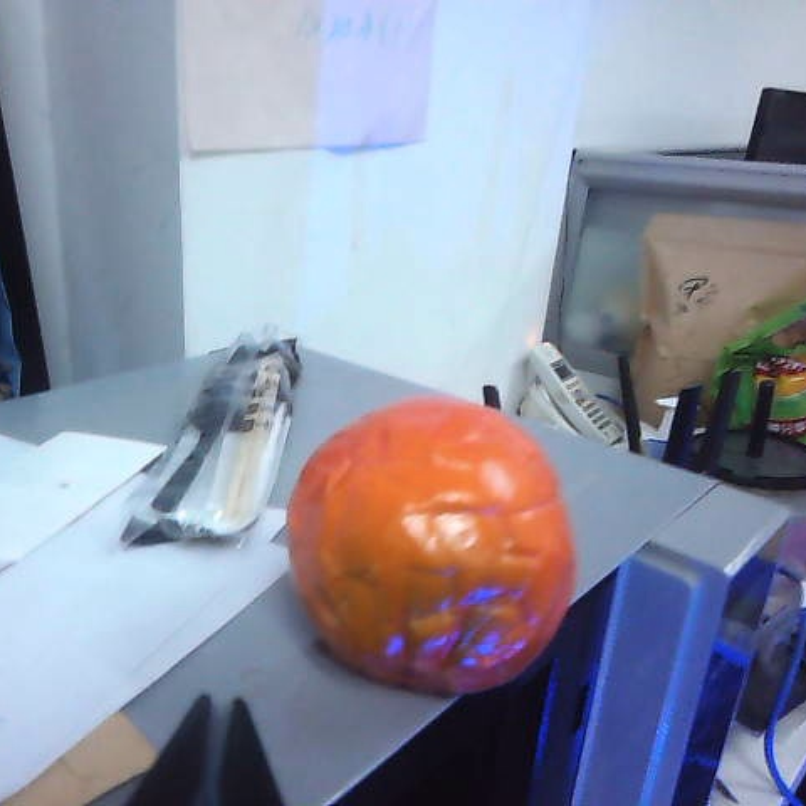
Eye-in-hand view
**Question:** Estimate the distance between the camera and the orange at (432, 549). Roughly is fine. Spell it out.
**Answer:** seven inches

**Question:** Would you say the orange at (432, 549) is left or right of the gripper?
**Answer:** right

